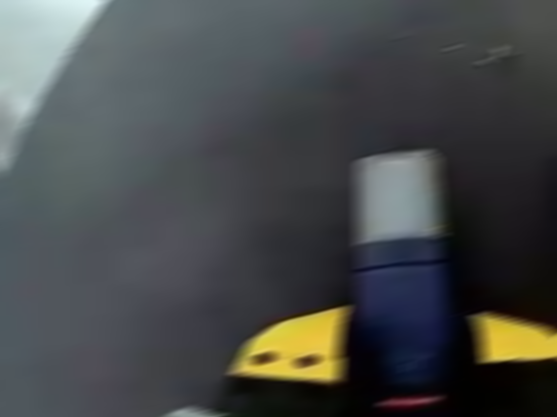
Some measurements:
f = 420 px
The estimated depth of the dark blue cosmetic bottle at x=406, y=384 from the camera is 99 mm.
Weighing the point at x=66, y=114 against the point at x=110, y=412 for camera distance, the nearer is the point at x=110, y=412.
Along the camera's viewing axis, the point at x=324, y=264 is 153 mm out.
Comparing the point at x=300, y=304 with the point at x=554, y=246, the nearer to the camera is the point at x=554, y=246.
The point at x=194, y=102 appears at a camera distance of 232 mm.
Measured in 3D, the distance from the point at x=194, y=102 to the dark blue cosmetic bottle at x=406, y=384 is 185 mm.
